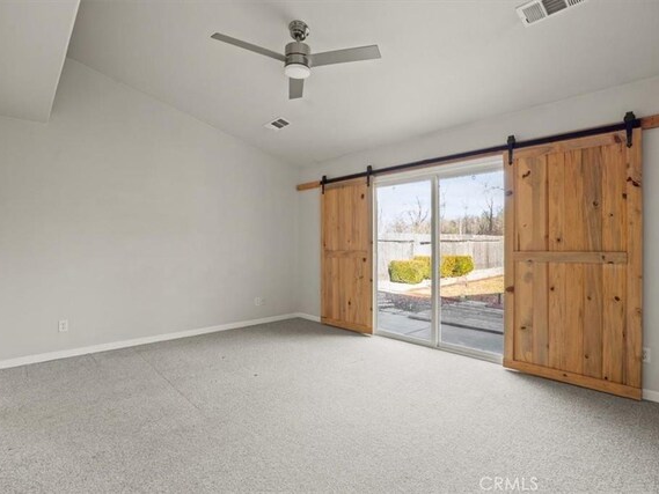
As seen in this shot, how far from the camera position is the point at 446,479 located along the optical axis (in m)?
2.01

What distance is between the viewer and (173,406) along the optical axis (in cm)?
294

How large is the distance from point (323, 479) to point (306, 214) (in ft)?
14.9

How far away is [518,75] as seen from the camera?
125 inches

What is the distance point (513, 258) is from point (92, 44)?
474 centimetres

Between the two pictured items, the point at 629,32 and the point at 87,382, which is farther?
the point at 87,382

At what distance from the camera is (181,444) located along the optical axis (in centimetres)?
238

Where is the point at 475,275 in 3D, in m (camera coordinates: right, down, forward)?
(1.61, 0.32, 4.17)

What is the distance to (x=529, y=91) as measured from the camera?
132 inches

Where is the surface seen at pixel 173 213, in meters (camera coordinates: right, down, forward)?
(-2.04, -0.44, 4.99)

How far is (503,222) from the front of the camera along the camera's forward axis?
3.89 m

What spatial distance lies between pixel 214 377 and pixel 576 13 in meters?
4.02

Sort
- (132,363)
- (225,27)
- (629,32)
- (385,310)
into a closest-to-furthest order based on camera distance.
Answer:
(629,32), (225,27), (132,363), (385,310)

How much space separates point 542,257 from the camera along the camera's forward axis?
348 cm

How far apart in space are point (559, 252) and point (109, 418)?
3.88 meters

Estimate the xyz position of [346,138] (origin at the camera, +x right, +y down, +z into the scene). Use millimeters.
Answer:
(229, -1417, 4938)

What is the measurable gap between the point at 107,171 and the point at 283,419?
3.58 meters

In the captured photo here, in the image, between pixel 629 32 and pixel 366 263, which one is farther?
pixel 366 263

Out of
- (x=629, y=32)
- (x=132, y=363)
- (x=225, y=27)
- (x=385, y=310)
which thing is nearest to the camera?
(x=629, y=32)

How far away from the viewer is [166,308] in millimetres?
4944

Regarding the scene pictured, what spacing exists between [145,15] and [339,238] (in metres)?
3.42

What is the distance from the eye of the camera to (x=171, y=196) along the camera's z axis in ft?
16.3

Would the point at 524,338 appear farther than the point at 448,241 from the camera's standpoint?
No
